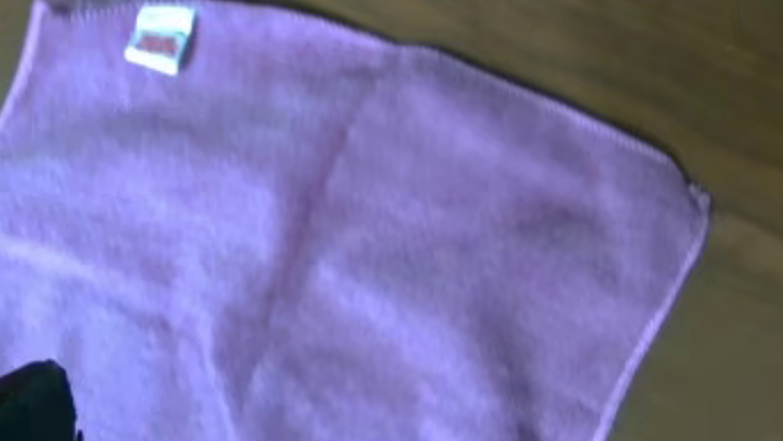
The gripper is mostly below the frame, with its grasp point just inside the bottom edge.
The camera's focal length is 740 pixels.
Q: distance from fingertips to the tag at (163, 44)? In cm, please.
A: 24.8 cm
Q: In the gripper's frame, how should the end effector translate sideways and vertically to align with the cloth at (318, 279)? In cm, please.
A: left 4.5 cm and down 9.5 cm
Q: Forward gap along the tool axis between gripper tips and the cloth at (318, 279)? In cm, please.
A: 17.8 cm
